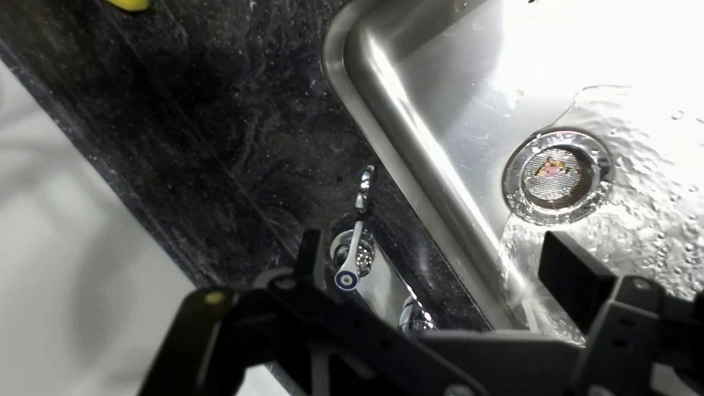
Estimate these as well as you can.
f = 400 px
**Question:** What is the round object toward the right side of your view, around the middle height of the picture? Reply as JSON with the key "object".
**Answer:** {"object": "sink drain"}

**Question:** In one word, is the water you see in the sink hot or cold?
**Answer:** Unknown

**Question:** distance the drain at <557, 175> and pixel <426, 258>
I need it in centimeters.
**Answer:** 22.1

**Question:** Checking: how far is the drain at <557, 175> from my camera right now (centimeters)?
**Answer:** 46.9

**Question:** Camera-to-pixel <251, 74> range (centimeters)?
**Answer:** 31.9

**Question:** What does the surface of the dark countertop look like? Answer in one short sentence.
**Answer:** It is black with lighter grey specks and streaks.

